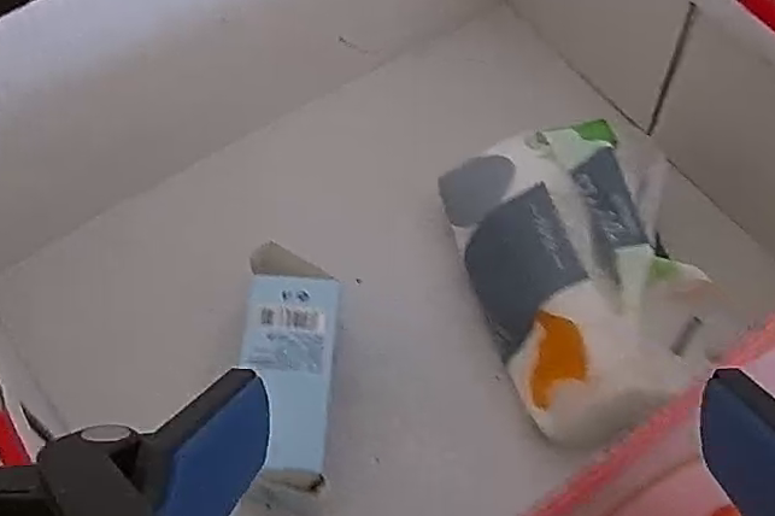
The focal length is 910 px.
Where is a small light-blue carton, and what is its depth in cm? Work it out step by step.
Position in the image: (289, 367)
Edge pixels: (240, 365), (333, 373)
Size in the image = √((333 − 240)² + (373 − 365)²) = 93 px
Actual size ≈ 3.0 cm
Depth = focal length × actual size ÷ size in the image = 910 × 3.0 ÷ 93 = 29.4 cm
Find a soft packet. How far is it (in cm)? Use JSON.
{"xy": [568, 271], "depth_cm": 29.1}
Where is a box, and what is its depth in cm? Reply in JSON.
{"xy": [207, 41], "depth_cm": 32.0}
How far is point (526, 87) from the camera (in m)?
0.40
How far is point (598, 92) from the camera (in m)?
0.40
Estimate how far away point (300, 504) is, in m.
0.28
